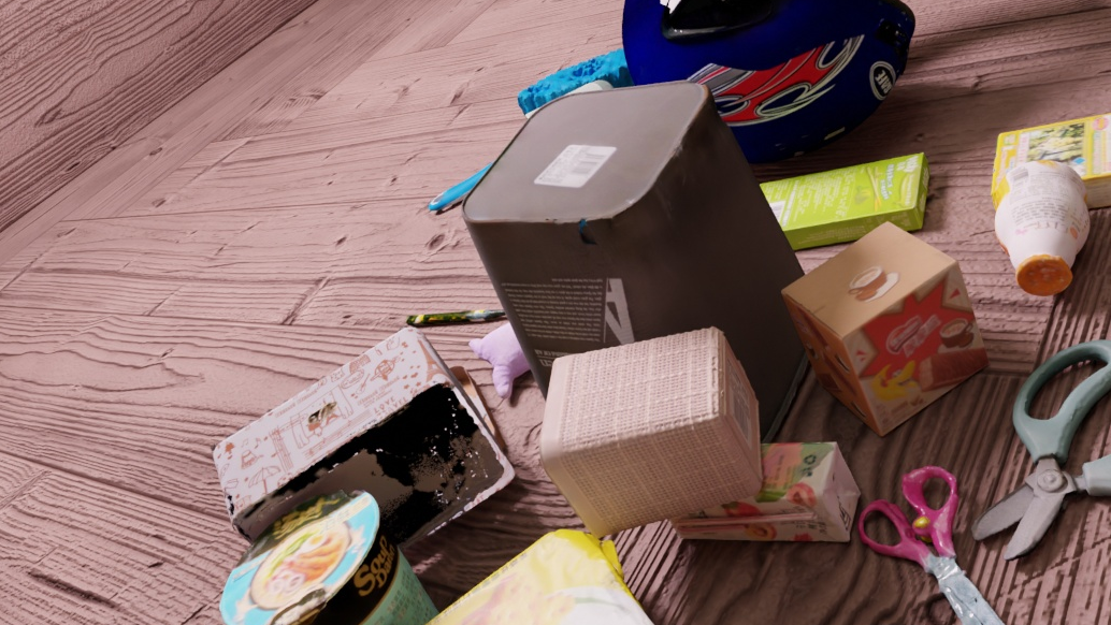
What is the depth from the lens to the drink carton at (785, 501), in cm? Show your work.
Edge pixels: (672, 522), (853, 522)
Actual span across the view ≈ 11.4 cm
Span in the image = 853 - 672 = 181 px
Focal length ≈ 990 px
Depth = focal length × actual span / span in the image = 990 × 11.4 / 181 = 62.4 cm
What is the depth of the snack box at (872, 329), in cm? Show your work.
Edge pixels: (813, 371), (962, 273)
Actual span across the view ≈ 12.0 cm
Span in the image = √((962 - 813)² + (371 - 273)²) = 178 px
Depth = focal length × actual span / span in the image = 990 × 12.0 / 178 = 66.7 cm
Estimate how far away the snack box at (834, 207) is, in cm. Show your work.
Edge pixels: (772, 211), (929, 181)
Actual span across the view ≈ 14.1 cm
Span in the image = √((929 - 772)² + (211 - 181)²) = 160 px
Depth = focal length × actual span / span in the image = 990 × 14.1 / 160 = 87.2 cm
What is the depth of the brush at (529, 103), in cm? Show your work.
Edge pixels: (427, 207), (628, 70)
Actual span across the view ≈ 30.4 cm
Span in the image = √((628 - 427)² + (207 - 70)²) = 243 px
Depth = focal length × actual span / span in the image = 990 × 30.4 / 243 = 123.9 cm
